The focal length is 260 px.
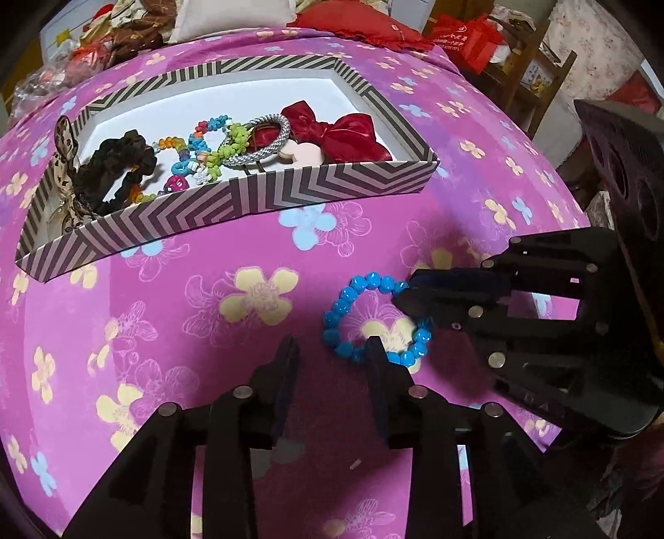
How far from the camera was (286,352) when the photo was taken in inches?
4.08

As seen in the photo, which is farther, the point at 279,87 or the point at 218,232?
the point at 279,87

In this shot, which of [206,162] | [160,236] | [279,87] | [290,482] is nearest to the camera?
[290,482]

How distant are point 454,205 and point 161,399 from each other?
255mm

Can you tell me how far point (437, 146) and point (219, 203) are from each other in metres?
0.24

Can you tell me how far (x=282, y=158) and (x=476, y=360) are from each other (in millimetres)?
202

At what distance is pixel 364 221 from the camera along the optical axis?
171 millimetres

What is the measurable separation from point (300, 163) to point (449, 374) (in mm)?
172

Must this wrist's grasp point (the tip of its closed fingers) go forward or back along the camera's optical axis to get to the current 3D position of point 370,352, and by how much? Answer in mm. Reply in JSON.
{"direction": "back", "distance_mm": 27}

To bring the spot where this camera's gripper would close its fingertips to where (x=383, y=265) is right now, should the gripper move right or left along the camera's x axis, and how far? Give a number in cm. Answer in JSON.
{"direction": "right", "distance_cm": 3.3}

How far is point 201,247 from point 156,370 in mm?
77

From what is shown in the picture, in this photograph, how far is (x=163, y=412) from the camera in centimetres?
6.1

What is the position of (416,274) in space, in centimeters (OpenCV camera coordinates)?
(4.9, -0.2, 14.4)

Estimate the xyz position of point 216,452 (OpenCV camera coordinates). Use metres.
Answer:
(-0.030, 0.045, 0.050)

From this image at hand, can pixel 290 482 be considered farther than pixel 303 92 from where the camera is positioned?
No

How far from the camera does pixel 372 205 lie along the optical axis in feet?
0.59

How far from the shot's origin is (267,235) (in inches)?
5.99

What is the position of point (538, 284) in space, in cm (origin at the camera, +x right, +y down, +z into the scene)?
(11.0, 0.3, 10.4)

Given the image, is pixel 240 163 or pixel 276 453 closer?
pixel 276 453

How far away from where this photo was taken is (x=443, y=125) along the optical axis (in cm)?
27.2

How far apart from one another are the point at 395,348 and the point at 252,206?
0.12m

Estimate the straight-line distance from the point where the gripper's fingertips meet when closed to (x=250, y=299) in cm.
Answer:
5.0

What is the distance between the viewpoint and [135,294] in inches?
4.68

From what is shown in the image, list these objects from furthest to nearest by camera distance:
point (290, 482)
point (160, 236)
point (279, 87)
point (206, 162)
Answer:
1. point (279, 87)
2. point (206, 162)
3. point (160, 236)
4. point (290, 482)

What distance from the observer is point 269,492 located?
9.3 centimetres

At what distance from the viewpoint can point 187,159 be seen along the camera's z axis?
159 millimetres

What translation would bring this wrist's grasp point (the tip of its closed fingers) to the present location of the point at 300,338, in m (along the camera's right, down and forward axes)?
(-0.017, -0.003, 0.000)
